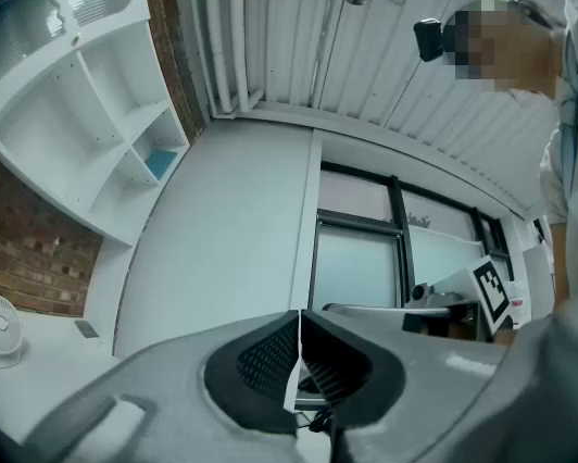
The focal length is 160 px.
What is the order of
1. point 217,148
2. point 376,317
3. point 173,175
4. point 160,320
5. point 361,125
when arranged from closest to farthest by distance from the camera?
point 376,317
point 160,320
point 173,175
point 217,148
point 361,125

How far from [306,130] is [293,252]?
4.108 ft

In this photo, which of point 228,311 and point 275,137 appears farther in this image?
point 275,137

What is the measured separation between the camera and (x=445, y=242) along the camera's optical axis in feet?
5.026

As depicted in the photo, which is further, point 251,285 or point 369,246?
point 369,246

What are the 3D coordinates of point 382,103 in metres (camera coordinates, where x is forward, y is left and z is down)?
(1.235, -0.916, -1.291)

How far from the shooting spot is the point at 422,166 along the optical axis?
1498 mm

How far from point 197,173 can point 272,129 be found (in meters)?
0.815

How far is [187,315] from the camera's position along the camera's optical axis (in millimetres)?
788

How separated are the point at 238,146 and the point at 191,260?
1010mm

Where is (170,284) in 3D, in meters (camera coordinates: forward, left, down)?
(0.846, 0.707, 0.310)

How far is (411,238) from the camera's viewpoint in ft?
4.908

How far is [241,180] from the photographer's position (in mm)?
1169

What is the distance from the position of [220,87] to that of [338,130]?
1142 millimetres

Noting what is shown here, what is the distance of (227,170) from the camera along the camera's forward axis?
1202 mm

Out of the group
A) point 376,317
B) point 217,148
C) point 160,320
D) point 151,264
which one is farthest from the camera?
point 217,148

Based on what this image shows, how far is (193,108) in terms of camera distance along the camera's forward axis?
1.137 meters

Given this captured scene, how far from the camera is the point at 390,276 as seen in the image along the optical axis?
1312mm

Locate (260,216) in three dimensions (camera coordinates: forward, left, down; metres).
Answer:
(1.060, 0.188, -0.095)

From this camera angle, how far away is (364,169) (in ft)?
5.660

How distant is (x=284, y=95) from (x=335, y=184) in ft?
3.561

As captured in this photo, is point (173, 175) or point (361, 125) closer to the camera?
point (173, 175)

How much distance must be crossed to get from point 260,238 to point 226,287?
34.6cm
